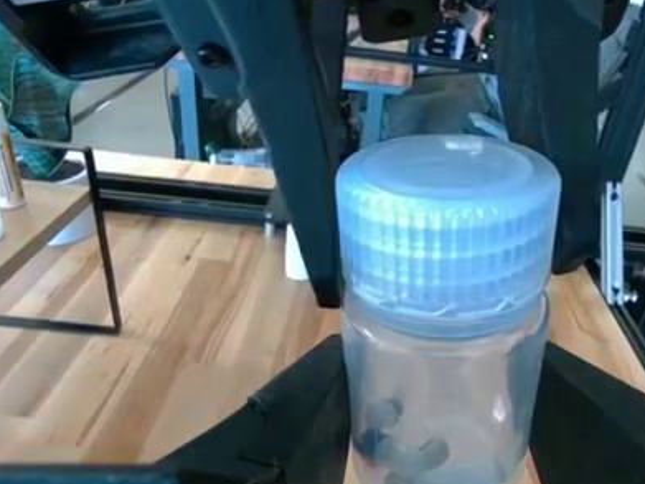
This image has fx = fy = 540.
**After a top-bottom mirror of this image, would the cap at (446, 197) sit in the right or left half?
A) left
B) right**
B

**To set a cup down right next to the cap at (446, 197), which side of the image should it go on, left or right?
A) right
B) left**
A

